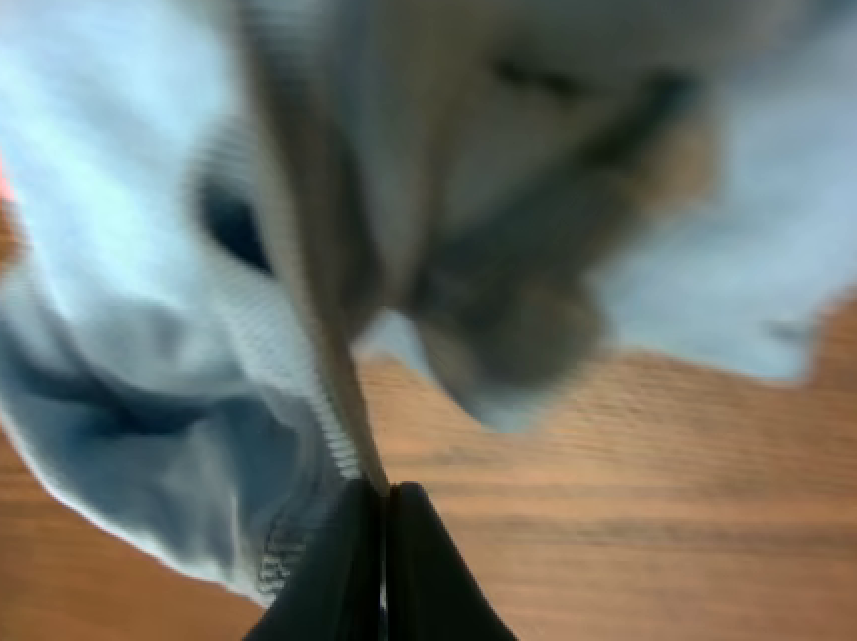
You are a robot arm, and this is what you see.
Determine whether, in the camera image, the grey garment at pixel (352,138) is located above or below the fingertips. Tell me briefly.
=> In the camera image, the grey garment at pixel (352,138) is above the fingertips.
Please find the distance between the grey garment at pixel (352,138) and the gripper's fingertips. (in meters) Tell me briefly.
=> The fingertips are 0.093 m from the grey garment at pixel (352,138).
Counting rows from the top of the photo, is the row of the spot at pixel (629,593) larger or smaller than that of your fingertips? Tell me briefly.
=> The row number is larger for the spot at pixel (629,593).
